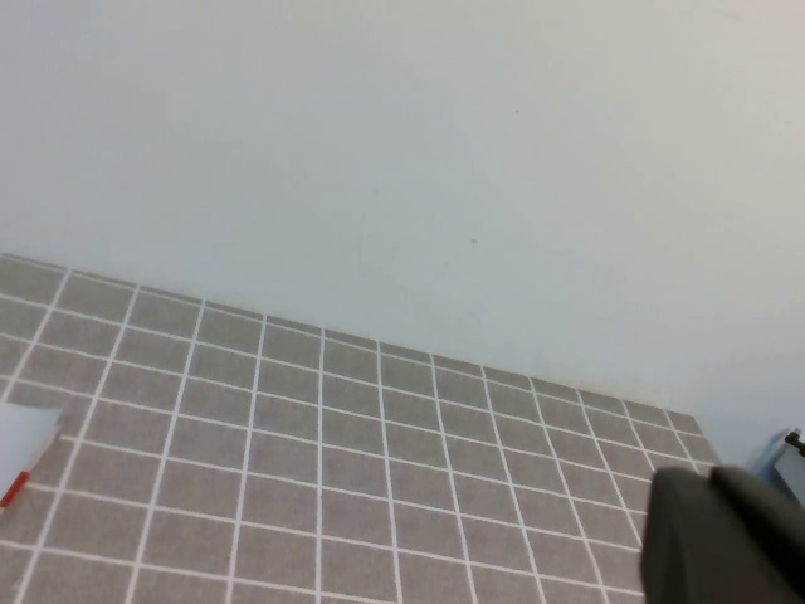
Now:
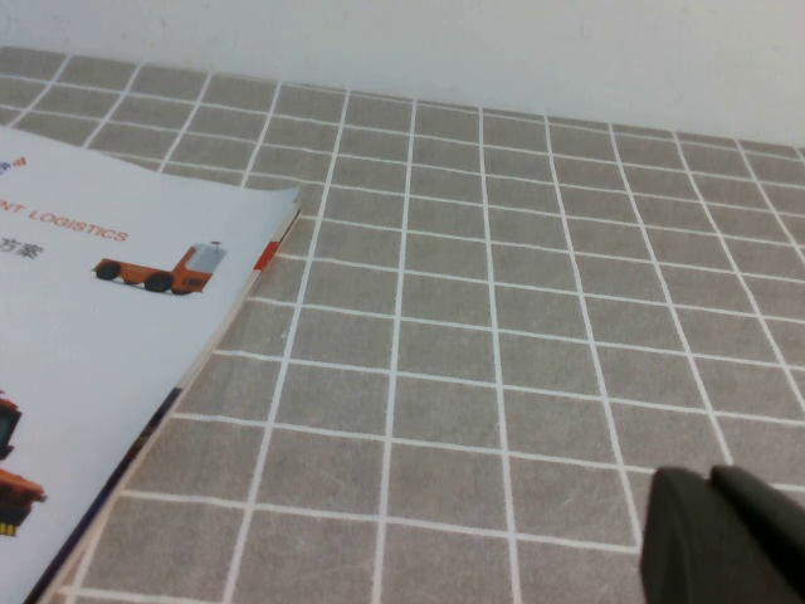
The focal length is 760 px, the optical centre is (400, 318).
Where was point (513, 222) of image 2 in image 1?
[273, 450]
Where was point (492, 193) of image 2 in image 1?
[258, 414]
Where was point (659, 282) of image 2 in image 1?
[390, 523]
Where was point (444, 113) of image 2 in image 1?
[229, 319]
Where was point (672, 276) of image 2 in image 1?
[401, 516]
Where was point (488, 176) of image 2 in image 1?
[259, 394]
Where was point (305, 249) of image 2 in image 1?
[57, 478]
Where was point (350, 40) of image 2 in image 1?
[145, 244]
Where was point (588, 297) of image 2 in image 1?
[324, 540]
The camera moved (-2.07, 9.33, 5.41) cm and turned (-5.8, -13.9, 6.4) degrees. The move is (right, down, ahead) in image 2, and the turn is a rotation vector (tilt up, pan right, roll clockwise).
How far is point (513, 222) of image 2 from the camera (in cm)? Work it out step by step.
Same point in image 1: (273, 450)
Lens distortion: small
With the camera's turn undone = (273, 450) rotated by (5.8, 13.9, -6.4) degrees = (470, 374)
Shift in y = 374 - 222 = 152 px
Pixels from centre = 374 - 318 = 56 px
Depth = (focal length * move down - pixels from centre * move ahead) / shift = (760 * 9.33 - 56 * 5.41) / 152 = (7090.8 - 302.96) / 152 = 6787.84 / 152 = 44.7 cm
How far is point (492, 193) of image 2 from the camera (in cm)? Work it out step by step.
Same point in image 1: (258, 414)
Lens distortion: small
With the camera's turn undone = (258, 414) rotated by (5.8, 13.9, -6.4) degrees = (451, 340)
Shift in y = 340 - 193 = 147 px
Pixels from centre = 340 - 318 = 22 px
Depth = (focal length * move down - pixels from centre * move ahead) / shift = (760 * 9.33 - 22 * 5.41) / 147 = (7090.8 - 119.02) / 147 = 6971.78 / 147 = 47.4 cm
